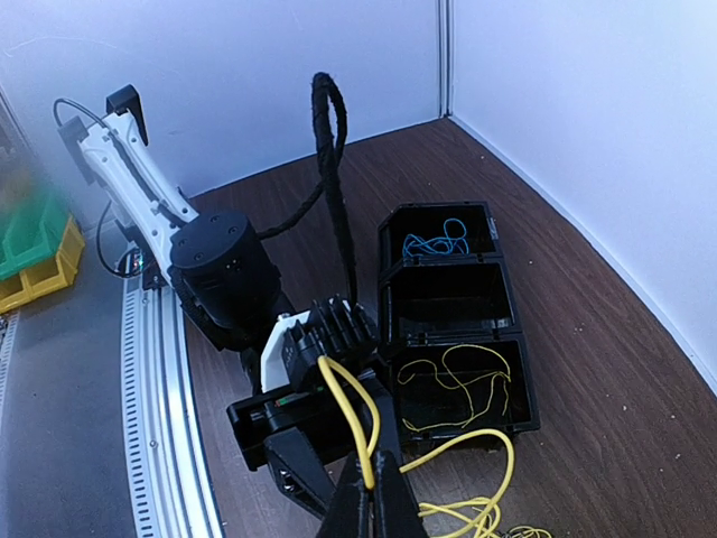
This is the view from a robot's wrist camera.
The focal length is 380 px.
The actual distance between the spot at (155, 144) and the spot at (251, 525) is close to seventy-seven centimetres.
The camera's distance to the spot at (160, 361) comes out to fifty-three centimetres.
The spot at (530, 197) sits sixty-nine centimetres from the camera.
